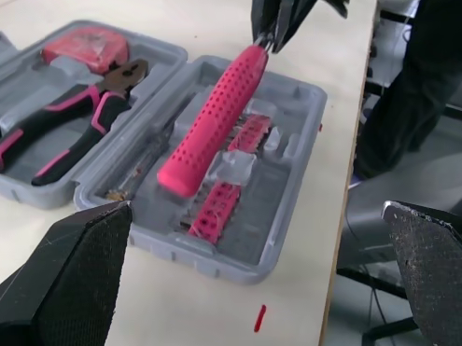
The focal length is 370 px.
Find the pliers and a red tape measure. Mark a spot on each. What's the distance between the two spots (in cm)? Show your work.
Pliers: pixel (39, 127), depth ≈ 24.2 cm
Red tape measure: pixel (84, 48), depth ≈ 31.1 cm
Difference in the image plane ≈ 7.8 cm
Depth difference = 31.1 - 24.2 = 6.9 cm
Straight-line distance = √(difference in the image plane² + depth difference²) = √(7.8² + 6.9²) = 10.4 cm
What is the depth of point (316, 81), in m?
0.365
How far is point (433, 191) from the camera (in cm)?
38.6
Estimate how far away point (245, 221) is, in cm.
22.7
